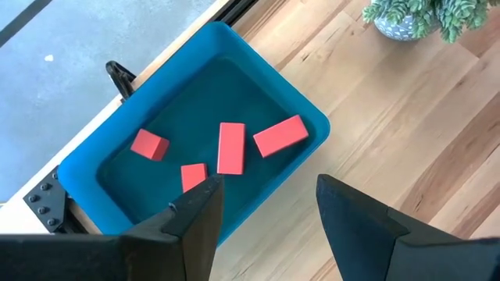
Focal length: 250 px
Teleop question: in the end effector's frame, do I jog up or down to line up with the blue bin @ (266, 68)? Up
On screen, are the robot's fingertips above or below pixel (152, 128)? Below
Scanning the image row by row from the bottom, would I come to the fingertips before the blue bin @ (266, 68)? Yes
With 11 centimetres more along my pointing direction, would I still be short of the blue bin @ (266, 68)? Yes
